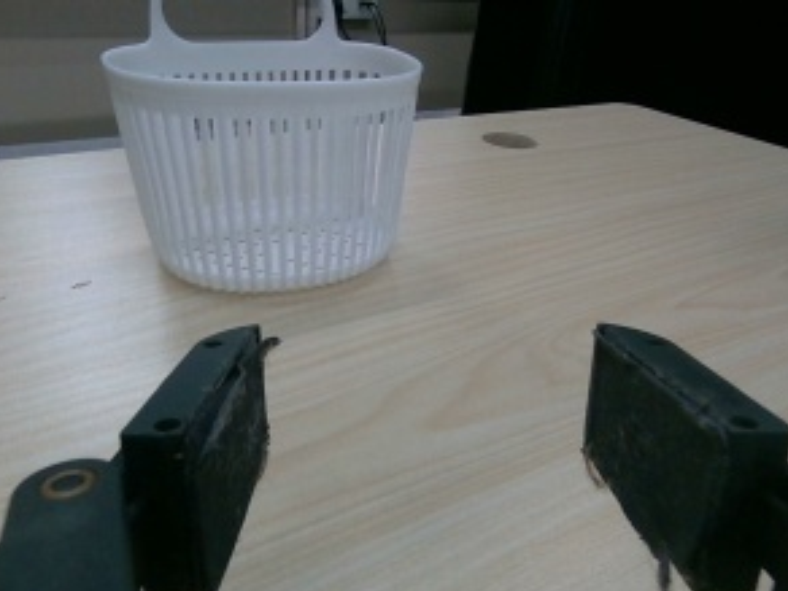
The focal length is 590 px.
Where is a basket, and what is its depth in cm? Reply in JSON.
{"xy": [265, 125], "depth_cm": 22.1}
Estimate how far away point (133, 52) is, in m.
0.258
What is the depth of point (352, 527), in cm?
16.9
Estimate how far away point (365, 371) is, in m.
0.231
